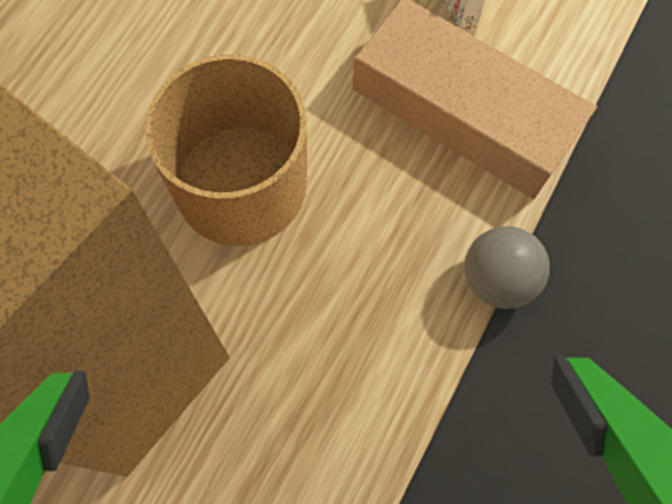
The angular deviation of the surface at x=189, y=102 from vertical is 1°.
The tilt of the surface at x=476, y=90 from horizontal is 0°.
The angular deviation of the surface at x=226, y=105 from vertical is 1°.
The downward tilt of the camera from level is 71°.
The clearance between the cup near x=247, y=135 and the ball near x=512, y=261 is 8.5 centimeters.
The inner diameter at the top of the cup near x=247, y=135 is 6.6 centimeters.
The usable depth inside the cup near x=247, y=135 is 6.2 centimeters.
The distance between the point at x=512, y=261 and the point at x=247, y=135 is 15.3 centimeters.
